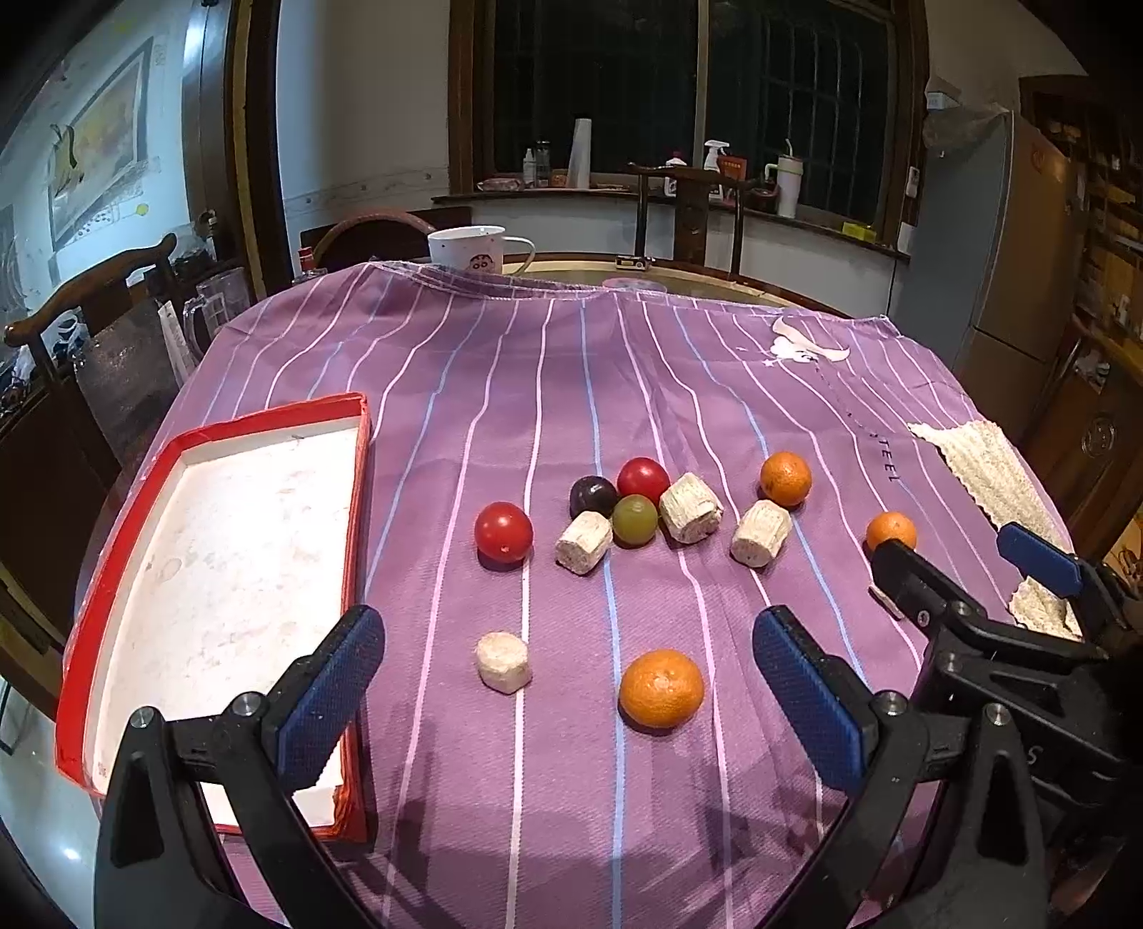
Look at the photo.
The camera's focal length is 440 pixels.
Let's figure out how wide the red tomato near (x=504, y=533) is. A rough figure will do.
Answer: approx. 3 centimetres
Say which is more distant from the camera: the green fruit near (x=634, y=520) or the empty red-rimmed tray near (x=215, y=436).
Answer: the empty red-rimmed tray
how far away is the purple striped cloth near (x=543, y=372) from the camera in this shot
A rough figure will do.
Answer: approx. 39 centimetres
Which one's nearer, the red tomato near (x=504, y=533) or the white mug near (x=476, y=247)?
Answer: the red tomato
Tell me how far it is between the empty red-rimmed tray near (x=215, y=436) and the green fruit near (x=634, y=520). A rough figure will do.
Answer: approx. 34 centimetres
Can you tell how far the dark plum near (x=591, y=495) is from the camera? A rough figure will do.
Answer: approx. 25 centimetres
